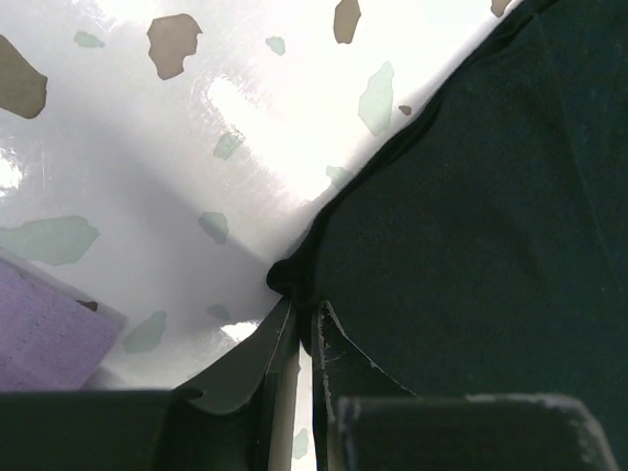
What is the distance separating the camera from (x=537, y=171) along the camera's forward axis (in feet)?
0.561

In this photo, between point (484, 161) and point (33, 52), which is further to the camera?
point (484, 161)

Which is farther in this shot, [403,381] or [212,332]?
[403,381]

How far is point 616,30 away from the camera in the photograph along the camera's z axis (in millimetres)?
162

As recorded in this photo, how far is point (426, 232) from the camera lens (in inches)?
6.43

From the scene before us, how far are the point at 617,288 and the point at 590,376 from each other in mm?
55

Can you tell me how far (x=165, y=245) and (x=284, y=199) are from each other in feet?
0.128

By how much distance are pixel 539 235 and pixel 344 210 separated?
97 mm

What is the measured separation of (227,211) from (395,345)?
0.093m

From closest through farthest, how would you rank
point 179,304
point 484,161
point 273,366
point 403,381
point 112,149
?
point 273,366 → point 112,149 → point 179,304 → point 484,161 → point 403,381

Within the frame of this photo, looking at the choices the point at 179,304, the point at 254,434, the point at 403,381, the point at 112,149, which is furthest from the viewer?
the point at 403,381

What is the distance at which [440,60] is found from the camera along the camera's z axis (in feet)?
0.462

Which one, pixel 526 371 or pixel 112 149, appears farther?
pixel 526 371

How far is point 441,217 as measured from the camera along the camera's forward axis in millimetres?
163

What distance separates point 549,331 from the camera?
8.32 inches

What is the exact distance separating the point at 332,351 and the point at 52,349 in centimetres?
7.7

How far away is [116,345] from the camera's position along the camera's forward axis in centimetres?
13.3

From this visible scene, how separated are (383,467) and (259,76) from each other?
11.3 cm

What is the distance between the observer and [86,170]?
114mm

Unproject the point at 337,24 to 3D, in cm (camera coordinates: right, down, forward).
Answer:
(0.7, -6.2, 12.5)

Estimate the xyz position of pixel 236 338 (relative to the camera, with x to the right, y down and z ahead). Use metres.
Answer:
(-0.027, 0.035, 0.148)

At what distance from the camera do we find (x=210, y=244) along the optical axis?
0.134 metres

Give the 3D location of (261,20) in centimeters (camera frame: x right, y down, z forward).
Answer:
(-1.4, -5.9, 11.7)
